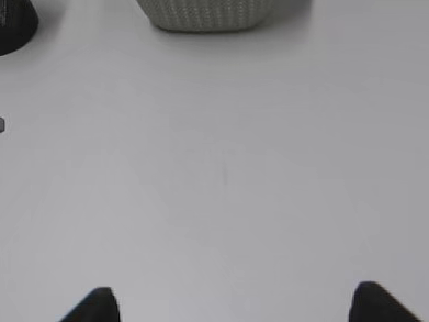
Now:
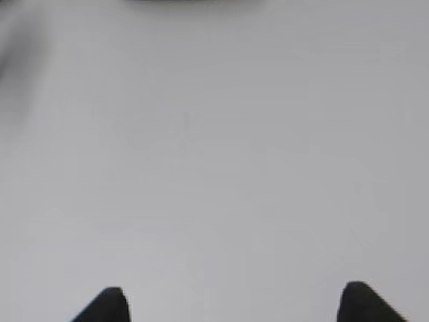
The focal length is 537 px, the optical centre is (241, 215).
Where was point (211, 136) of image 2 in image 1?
[251, 189]
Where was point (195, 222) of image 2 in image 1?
[237, 286]
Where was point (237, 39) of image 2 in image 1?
[277, 79]
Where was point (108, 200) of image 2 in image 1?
[146, 260]
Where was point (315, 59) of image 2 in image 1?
[359, 102]
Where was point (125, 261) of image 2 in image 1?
out of view
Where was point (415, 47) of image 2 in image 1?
out of view
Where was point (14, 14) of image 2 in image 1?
[48, 53]
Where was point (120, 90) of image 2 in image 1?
[156, 137]
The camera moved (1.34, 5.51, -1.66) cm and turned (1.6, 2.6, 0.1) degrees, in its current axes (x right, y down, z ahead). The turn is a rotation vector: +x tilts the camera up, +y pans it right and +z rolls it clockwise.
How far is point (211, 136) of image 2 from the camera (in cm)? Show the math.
Same point in image 1: (251, 189)
Lens distortion: small
With the camera's turn undone = (251, 189) rotated by (-1.6, -2.6, -0.1) degrees = (227, 204)
Parallax in y = 204 - 136 = 68 px
Pixels from centre = 204 - 215 = -11 px
Depth = (focal length * move down - pixels from centre * move ahead) / parallax = (537 * 5.51 - (-11) * (-1.66)) / 68 = (2958.87 - 18.26) / 68 = 2940.61 / 68 = 43.2 cm
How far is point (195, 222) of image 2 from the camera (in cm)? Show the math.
Same point in image 1: (237, 286)
Lens distortion: small
With the camera's turn undone = (237, 286) rotated by (-1.6, -2.6, -0.1) degrees = (213, 301)
Parallax in y = 301 - 222 = 79 px
Pixels from centre = 301 - 215 = 86 px
Depth = (focal length * move down - pixels from centre * move ahead) / parallax = (537 * 5.51 - 86 * (-1.66)) / 79 = (2958.87 - (-142.76)) / 79 = 3101.63 / 79 = 39.3 cm
